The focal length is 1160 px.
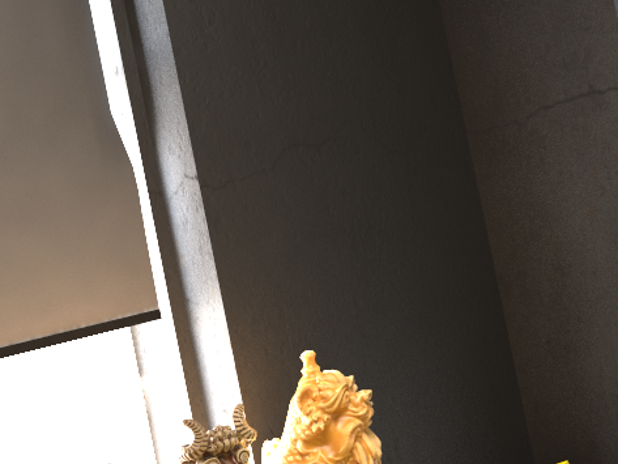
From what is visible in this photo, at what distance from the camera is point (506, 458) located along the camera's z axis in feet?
13.0

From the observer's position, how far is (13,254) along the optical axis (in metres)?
3.19

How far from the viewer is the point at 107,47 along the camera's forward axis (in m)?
3.51

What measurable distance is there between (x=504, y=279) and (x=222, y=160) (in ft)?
3.79

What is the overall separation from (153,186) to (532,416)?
153 centimetres

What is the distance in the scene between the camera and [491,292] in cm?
400

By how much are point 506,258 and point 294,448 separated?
1.33 m

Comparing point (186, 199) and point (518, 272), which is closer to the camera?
point (186, 199)

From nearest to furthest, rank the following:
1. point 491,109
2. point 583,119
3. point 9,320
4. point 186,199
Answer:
1. point 9,320
2. point 186,199
3. point 583,119
4. point 491,109

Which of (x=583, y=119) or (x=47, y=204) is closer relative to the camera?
(x=47, y=204)

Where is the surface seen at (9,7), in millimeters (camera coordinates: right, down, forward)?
(-863, -649, 3258)

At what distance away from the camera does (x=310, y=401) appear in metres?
2.95

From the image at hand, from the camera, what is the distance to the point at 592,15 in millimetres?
3521

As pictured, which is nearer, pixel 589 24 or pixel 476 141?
pixel 589 24

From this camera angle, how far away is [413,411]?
3.73 meters

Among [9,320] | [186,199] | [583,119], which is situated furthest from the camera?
[583,119]

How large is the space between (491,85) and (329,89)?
582 millimetres

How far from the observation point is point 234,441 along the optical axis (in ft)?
9.17

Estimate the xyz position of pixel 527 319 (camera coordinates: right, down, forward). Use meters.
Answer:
(0.72, 0.29, 3.94)

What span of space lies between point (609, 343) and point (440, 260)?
22.9 inches

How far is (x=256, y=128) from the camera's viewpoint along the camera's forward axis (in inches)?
137

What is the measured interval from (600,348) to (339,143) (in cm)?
104

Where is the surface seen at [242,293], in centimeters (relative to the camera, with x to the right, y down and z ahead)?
(-20, 18, 338)
